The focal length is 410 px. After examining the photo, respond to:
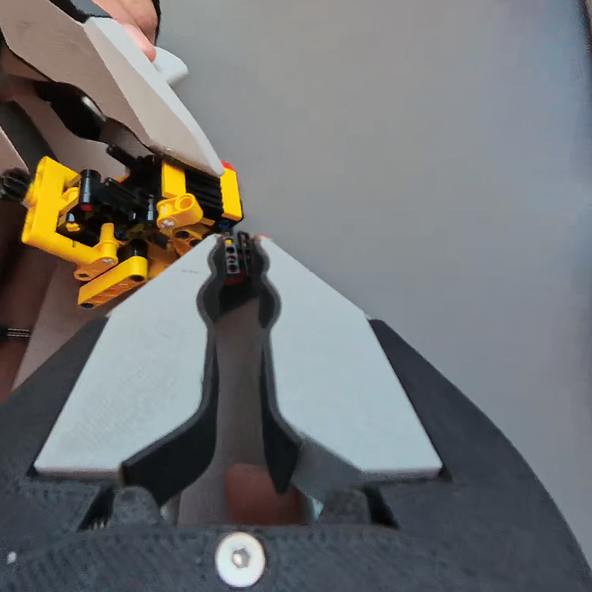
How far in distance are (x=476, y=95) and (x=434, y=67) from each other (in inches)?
0.82

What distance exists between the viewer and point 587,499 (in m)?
0.106

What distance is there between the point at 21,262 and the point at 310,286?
1.082ft

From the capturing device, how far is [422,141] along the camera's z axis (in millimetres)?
147

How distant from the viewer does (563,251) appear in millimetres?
120

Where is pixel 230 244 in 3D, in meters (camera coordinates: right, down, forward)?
(-0.026, -0.020, 0.151)

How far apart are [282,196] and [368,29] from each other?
3.04 inches

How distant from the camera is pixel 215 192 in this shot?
5.90 inches

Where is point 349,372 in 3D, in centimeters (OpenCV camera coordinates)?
(0.9, 1.5, 8.5)

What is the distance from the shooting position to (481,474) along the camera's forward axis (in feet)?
0.229

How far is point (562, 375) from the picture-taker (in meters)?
0.114

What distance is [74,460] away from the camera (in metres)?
0.061

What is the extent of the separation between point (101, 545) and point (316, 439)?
0.116ft

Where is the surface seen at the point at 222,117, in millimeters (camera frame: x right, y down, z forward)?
(-40, -92, 204)

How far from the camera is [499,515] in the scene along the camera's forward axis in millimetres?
65

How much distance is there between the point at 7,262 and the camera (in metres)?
0.321
